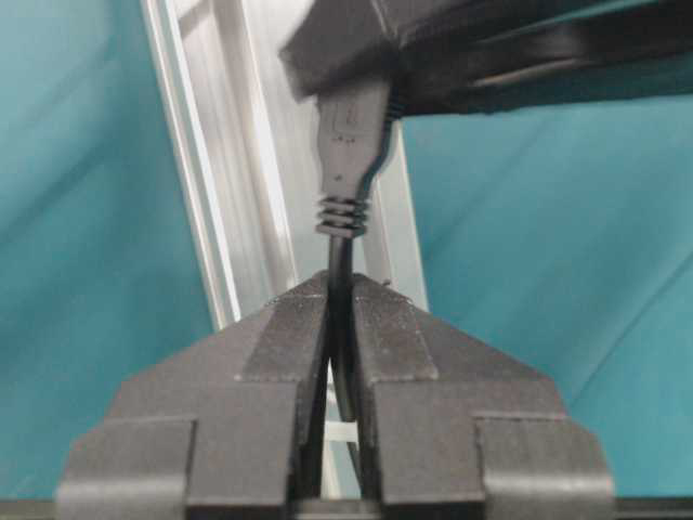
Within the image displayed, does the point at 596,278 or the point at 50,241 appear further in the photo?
the point at 596,278

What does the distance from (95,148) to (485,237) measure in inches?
5.38

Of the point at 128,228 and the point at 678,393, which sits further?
the point at 678,393

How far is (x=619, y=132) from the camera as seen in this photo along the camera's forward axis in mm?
276

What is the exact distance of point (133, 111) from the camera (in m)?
0.20

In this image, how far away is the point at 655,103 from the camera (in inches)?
11.12

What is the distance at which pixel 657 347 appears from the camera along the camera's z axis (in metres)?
0.30

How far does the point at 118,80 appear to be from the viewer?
194 mm

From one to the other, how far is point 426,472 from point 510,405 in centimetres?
1.5

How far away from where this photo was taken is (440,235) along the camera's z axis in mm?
247

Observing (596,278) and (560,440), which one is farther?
(596,278)

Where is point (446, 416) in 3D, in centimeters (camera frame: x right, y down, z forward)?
(1.2, 1.6, 7.8)

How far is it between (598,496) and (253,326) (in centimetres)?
5.9

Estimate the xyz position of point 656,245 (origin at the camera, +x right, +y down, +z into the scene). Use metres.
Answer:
(0.131, -0.010, 0.293)

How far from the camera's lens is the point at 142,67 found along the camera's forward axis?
0.646 ft

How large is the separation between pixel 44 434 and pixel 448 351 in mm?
144

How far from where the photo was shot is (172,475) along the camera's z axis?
6.9 cm
